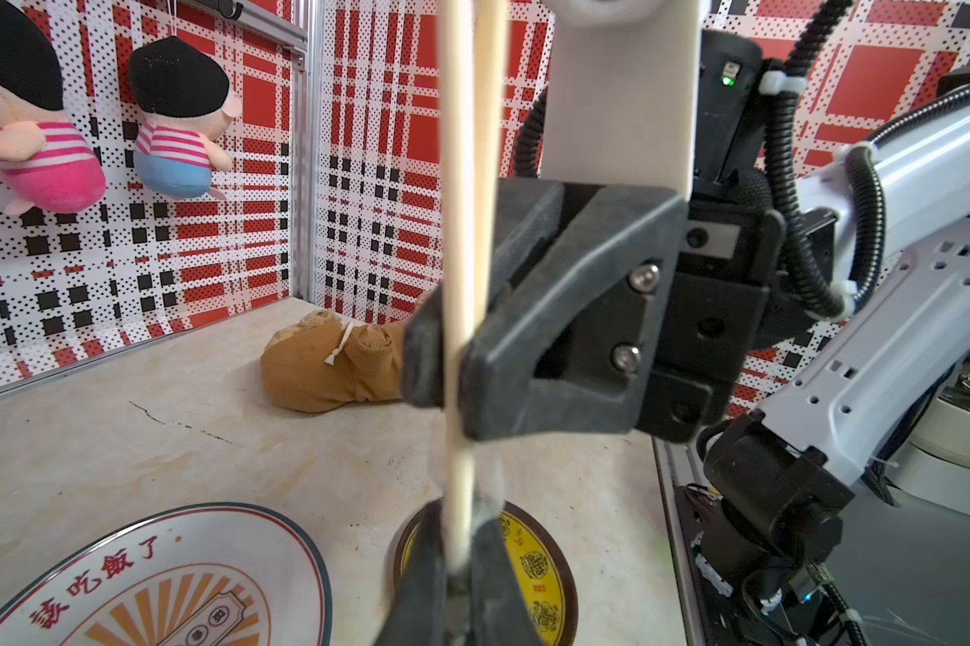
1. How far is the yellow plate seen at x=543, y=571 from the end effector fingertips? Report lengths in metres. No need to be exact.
Around 0.30 m.
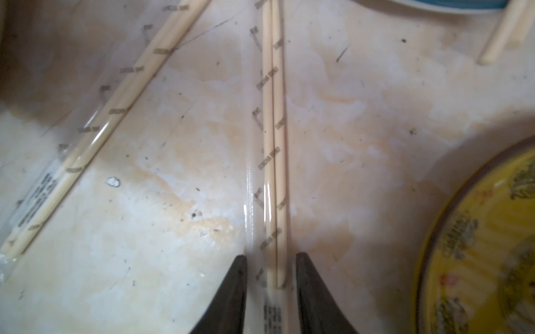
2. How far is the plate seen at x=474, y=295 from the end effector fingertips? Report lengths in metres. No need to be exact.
Around 0.10 m.
